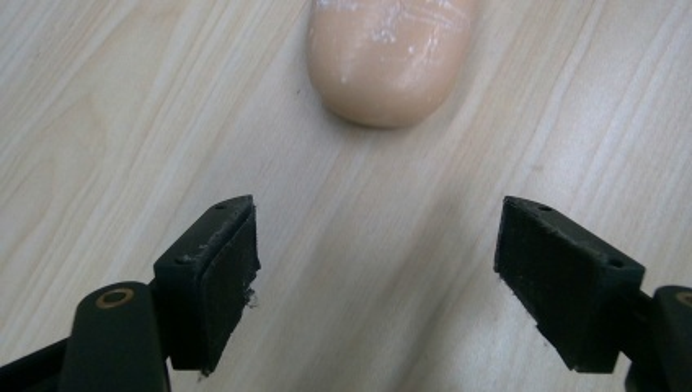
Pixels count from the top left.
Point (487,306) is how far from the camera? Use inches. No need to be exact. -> I'd say 5 inches.
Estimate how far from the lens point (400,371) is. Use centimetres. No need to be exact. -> Maybe 13 centimetres.
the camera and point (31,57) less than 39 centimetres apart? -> Yes.
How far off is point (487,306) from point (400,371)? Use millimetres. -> Around 39 millimetres, point to point.
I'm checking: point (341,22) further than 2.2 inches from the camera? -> Yes.
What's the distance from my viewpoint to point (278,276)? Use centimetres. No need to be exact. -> The depth is 13 centimetres.
